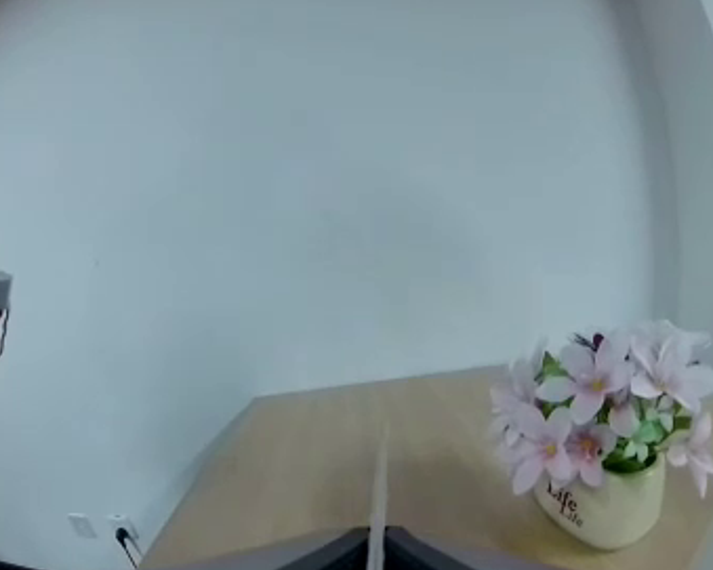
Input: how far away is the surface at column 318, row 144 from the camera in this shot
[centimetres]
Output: 70.2 cm
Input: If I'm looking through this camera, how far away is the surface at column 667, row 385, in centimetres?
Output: 14.7 cm
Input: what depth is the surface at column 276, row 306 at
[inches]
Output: 27.5 in
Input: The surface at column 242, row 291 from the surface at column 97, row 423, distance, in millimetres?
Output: 572 mm
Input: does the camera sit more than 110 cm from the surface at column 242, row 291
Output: No
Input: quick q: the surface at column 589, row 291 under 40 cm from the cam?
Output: No
